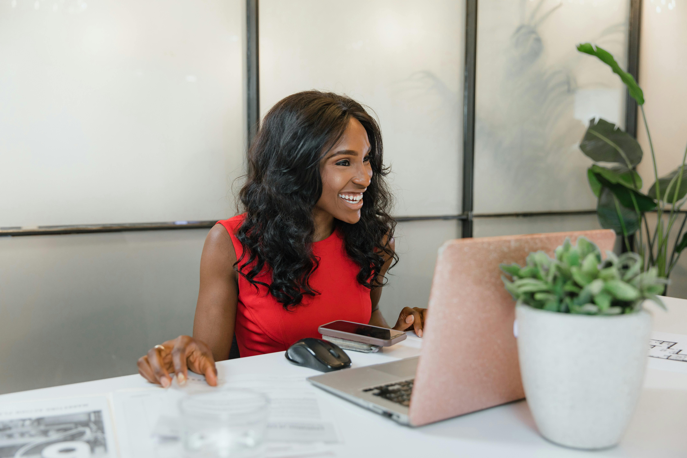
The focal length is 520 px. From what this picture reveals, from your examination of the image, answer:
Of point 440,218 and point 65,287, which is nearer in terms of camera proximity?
point 65,287

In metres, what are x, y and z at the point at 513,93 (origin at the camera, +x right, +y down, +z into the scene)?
(1.04, -0.82, 3.16)

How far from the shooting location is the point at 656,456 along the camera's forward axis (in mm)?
673

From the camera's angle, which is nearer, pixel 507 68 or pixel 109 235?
pixel 109 235

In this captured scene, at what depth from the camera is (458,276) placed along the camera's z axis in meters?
0.70

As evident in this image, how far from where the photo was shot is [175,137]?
7.24 feet

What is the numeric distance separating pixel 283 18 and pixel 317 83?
1.09 feet

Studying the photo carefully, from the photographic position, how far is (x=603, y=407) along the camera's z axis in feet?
2.12

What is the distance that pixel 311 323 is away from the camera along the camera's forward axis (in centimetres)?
148

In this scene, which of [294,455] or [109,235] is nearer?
[294,455]

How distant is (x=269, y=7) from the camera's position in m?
2.40

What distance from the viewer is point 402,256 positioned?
289 cm

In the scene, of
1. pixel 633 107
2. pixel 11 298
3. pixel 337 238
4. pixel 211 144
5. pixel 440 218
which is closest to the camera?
pixel 337 238

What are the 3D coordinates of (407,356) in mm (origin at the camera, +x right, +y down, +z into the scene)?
(137, 274, 1117)

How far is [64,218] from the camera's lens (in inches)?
79.0

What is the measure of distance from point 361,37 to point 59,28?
138cm

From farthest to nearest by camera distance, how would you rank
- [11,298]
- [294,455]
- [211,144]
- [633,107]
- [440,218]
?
[633,107]
[440,218]
[211,144]
[11,298]
[294,455]

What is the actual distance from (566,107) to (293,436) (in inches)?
128

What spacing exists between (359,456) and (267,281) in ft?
2.84

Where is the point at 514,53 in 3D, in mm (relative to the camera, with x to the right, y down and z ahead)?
(1031, -1064, 3145)

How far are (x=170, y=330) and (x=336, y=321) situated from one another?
1205 millimetres

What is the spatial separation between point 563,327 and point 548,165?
116 inches

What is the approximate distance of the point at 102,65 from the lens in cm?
204
